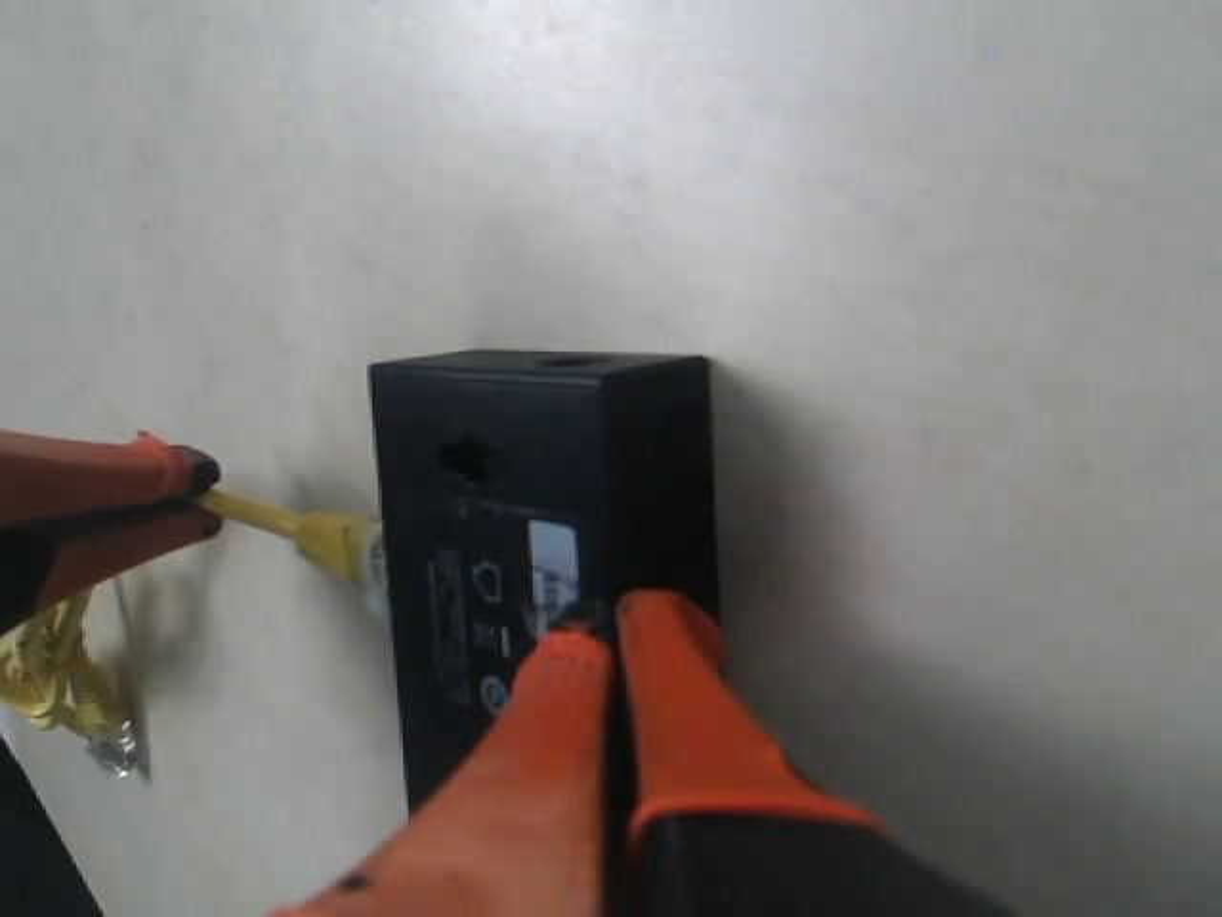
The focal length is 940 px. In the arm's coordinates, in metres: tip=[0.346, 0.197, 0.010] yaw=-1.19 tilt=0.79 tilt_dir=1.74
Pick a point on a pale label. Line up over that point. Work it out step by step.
Pale label: at (550, 562)
Going straight down, the gripper lands at: (724, 638)
Gap right in the picture: about -0.007 m
Gap up in the picture: about 0.017 m
Picture right, in the arm's axes = (cos(yaw), sin(yaw)) = (cos(-1.19), sin(-1.19)) = (0.372, -0.928)
Picture up, in the arm's axes = (-sin(yaw), cos(yaw)) = (0.928, 0.372)
Move = gap right * picture right + gap up * picture up = -0.007 * (0.372, -0.928) + 0.017 * (0.928, 0.372) = (0.013, 0.013) m
Goal = tip + move = (0.346, 0.197) + (0.013, 0.013) = (0.359, 0.210) m
Distance to move = sqrt(0.013^2 + 0.013^2) = 0.018 m
Lined up already (within 0.02 m)? 0.018 < 0.02, so yes
